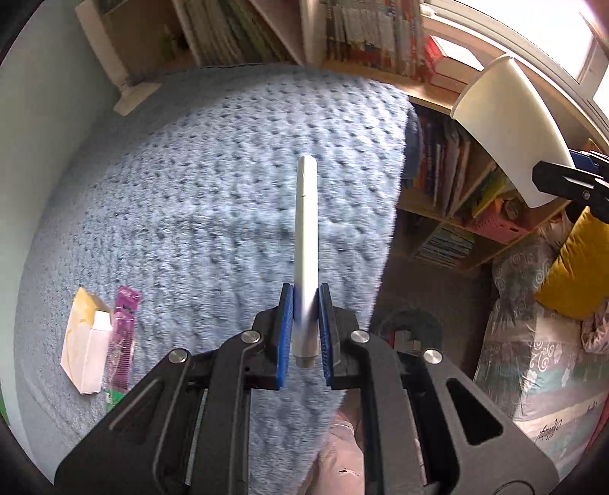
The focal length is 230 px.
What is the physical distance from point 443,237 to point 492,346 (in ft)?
1.545

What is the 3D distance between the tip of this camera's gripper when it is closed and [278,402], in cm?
10.8

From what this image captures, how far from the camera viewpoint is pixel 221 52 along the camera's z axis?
0.352 metres

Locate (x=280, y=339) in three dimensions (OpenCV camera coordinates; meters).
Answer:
(-0.009, 0.036, 0.079)

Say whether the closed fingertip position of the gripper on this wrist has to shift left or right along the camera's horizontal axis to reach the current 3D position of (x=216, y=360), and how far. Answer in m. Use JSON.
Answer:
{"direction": "left", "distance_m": 0.028}

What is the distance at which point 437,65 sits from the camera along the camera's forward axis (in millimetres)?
294

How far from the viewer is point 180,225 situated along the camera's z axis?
0.755ft

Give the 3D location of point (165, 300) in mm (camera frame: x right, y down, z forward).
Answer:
(-140, 61, 199)

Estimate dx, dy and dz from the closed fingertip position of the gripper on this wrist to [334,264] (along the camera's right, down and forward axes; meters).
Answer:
(0.026, -0.012, 0.074)

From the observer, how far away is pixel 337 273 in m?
0.201

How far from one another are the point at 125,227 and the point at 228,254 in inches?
6.37

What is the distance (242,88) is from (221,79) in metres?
0.077

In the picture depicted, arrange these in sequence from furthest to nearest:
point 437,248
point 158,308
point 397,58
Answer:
point 437,248
point 397,58
point 158,308

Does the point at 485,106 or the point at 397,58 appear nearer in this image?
the point at 485,106

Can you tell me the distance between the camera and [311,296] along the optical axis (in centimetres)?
11.3

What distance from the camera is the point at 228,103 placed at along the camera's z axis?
1.013ft

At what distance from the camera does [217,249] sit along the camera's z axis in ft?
0.709

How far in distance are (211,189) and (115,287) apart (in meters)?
0.171

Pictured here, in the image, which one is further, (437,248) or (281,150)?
(437,248)

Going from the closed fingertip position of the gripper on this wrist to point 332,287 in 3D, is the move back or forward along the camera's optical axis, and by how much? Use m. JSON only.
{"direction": "forward", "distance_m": 0.066}

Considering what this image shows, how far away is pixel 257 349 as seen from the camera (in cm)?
7.5

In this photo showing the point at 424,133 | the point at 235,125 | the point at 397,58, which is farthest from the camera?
the point at 424,133

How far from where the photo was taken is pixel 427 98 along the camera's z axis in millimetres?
325

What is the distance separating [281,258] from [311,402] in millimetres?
130

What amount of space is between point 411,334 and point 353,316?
2.754 ft

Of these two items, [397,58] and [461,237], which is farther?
[461,237]

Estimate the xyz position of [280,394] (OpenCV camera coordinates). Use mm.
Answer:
(-21, 129, 164)
